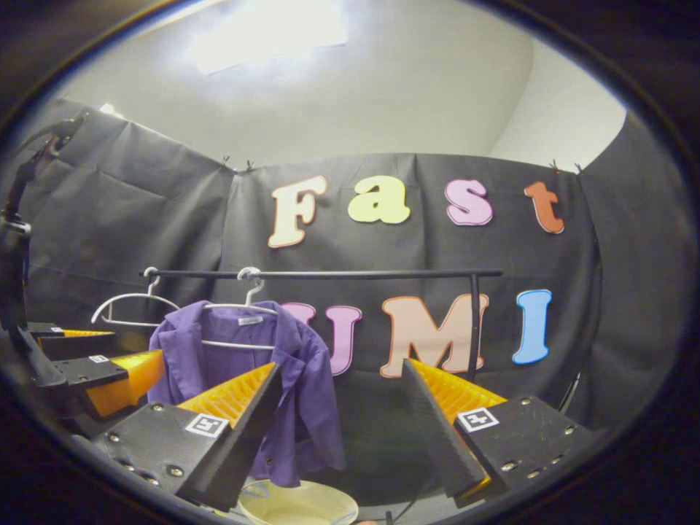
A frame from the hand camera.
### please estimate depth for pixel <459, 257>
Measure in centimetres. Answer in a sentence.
Pixel <459, 257> lies at roughly 74.3 cm from the camera.

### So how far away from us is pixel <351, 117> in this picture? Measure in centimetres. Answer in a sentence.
Relative to the camera, pixel <351, 117> sits at a depth of 114.0 cm.

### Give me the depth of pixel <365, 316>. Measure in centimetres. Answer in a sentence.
Looking through the camera, pixel <365, 316> is about 74.8 cm away.

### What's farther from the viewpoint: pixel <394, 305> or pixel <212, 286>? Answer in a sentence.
For pixel <394, 305> versus pixel <212, 286>, the deeper object is pixel <212, 286>.

